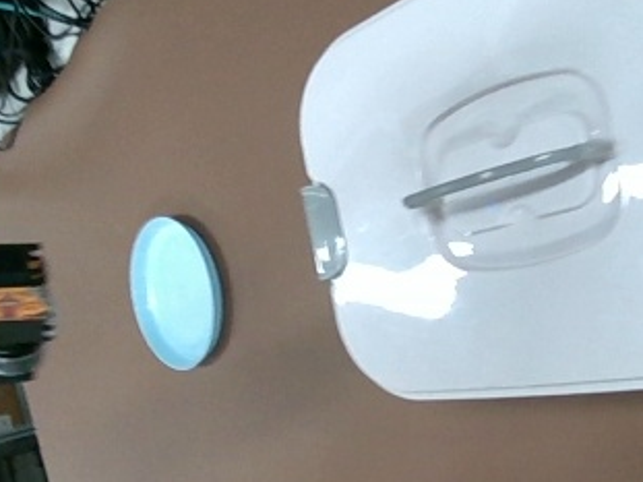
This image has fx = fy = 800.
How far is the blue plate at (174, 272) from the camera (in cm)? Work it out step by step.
True span ≈ 18.7 cm
Opposite edges: (176, 220), (176, 369)
Span in the image = 369 − 220 = 149 px
Depth = focal length × true span / span in the image = 800 × 18.7 / 149 = 100.4 cm
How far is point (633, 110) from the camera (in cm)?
37.8
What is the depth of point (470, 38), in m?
0.437
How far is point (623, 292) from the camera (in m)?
0.396
